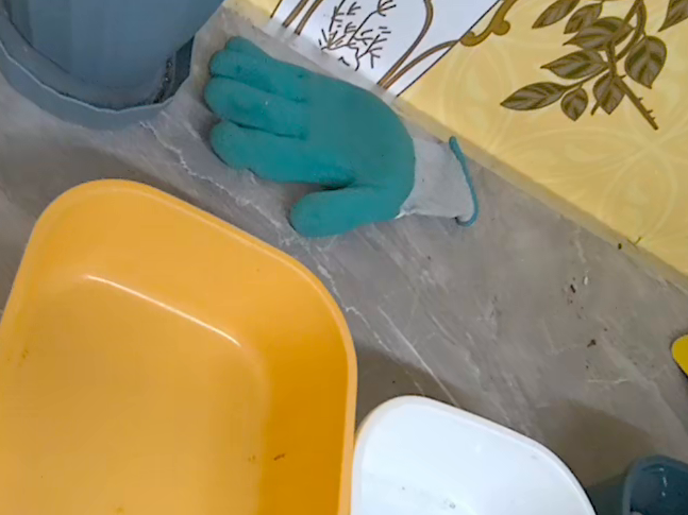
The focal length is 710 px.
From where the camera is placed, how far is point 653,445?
23.03 inches

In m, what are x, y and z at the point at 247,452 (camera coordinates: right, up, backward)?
(-0.051, -0.094, -0.357)

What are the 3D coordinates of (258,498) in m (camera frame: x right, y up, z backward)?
(-0.043, -0.114, -0.348)

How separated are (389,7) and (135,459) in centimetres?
37.3

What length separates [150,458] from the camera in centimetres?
32.4

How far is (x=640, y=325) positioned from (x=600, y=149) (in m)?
0.138

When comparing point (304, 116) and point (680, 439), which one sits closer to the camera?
point (304, 116)

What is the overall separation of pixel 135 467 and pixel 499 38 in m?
0.409

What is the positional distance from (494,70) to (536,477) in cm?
31.0

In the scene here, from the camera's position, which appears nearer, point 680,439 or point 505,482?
point 505,482

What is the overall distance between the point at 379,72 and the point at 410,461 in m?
0.311

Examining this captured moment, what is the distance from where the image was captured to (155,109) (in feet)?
1.339

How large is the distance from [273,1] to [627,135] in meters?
0.300

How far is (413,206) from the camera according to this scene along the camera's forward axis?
0.532 meters

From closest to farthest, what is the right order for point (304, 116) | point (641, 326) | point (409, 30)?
1. point (304, 116)
2. point (409, 30)
3. point (641, 326)

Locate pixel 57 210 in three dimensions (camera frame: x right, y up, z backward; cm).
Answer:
(-11.8, 1.9, -28.0)

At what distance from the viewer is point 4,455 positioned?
28.2 cm

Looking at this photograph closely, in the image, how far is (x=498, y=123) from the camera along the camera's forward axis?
63.9cm

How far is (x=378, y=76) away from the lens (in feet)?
1.987

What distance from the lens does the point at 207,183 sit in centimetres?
43.0

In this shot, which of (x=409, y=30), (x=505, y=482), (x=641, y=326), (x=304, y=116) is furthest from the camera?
(x=641, y=326)

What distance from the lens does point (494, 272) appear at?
1.840ft
